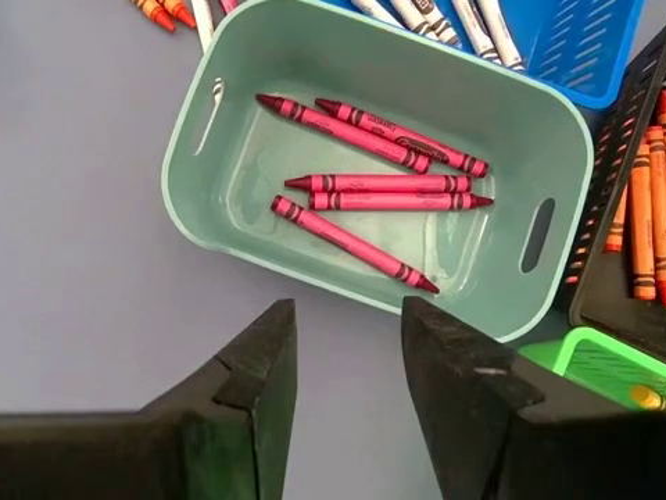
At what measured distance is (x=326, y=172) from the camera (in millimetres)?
227

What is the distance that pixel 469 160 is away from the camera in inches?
9.02

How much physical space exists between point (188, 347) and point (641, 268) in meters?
0.228

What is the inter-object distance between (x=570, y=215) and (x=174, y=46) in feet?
0.659

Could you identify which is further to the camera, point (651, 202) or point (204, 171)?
point (651, 202)

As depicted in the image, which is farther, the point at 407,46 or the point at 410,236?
the point at 410,236

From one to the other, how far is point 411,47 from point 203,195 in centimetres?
10.6

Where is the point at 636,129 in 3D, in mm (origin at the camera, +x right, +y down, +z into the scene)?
(123, -49, 190)

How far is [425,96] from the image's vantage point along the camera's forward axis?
0.678 feet

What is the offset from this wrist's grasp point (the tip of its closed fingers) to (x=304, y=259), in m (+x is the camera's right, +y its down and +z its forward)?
(-0.018, -0.014, 0.110)

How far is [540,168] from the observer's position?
0.202 metres

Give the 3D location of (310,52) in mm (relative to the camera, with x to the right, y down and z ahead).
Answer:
(-10, -87, 200)

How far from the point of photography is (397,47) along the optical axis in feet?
0.597

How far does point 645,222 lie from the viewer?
0.233 meters

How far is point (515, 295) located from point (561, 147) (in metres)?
0.063

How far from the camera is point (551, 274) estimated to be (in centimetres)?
17.8

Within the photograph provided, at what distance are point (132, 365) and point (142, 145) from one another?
110 mm

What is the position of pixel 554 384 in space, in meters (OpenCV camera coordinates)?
(0.032, 0.020, 0.068)

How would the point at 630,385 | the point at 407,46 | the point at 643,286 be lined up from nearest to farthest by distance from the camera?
the point at 407,46 < the point at 630,385 < the point at 643,286

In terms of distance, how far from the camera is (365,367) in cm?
22.7

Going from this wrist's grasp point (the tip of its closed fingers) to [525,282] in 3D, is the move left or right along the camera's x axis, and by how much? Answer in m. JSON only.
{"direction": "right", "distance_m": 0.074}

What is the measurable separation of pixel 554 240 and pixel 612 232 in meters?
0.069

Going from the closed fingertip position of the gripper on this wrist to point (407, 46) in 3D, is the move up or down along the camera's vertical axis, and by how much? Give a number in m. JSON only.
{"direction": "up", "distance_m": 0.098}

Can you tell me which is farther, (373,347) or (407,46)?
(373,347)

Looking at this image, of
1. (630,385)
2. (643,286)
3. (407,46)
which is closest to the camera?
(407,46)

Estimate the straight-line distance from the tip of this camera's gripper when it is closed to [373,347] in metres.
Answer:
0.123

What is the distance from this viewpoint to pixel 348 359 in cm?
22.6
